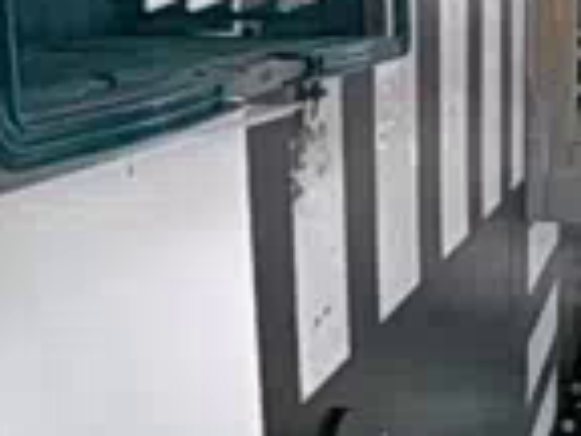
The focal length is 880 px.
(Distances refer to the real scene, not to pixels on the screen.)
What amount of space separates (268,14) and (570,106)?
738.4 cm

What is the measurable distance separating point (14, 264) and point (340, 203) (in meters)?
2.492

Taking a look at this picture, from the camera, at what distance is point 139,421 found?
0.555 m

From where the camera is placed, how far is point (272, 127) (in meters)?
2.443

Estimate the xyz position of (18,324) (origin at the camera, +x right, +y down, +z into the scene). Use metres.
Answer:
(-0.124, 0.050, 0.459)

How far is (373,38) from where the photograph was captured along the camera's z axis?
0.424 m

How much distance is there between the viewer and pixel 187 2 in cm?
49.6

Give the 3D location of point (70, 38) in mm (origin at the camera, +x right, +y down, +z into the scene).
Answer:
(-103, -88, 463)

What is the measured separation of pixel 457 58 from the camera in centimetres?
429.0

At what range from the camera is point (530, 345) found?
7067mm

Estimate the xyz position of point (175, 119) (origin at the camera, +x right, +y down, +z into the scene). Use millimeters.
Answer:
(-31, -29, 265)

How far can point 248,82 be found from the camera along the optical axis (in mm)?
316

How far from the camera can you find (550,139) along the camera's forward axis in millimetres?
6711

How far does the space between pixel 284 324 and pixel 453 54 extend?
84.35 inches

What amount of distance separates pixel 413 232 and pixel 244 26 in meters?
3.305

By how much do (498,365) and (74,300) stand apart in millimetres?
5468

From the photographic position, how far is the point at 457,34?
4.268 metres

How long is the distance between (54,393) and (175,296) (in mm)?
115
